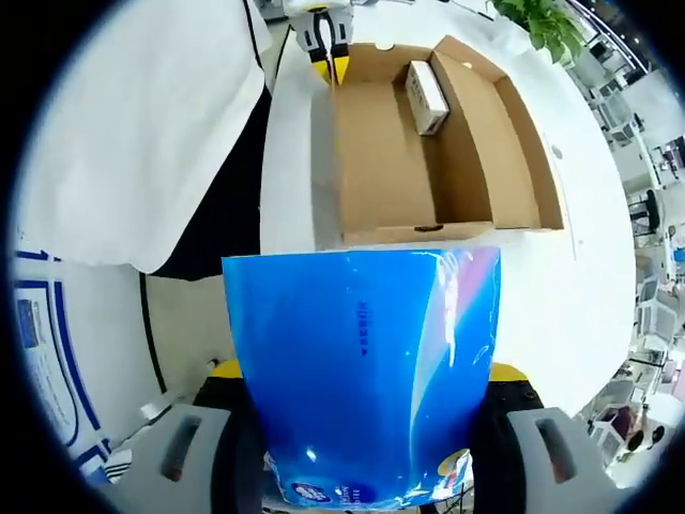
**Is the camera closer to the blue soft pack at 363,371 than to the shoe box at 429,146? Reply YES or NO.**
YES

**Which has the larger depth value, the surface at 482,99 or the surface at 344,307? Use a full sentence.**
Between the surface at 482,99 and the surface at 344,307, the object deeper in the scene is the surface at 482,99.

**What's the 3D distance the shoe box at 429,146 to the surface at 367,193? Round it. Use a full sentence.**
The 3D distance between the shoe box at 429,146 and the surface at 367,193 comes to 0.12m.

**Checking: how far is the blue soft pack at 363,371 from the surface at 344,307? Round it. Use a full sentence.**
Between the blue soft pack at 363,371 and the surface at 344,307, the distance is 0.02m.

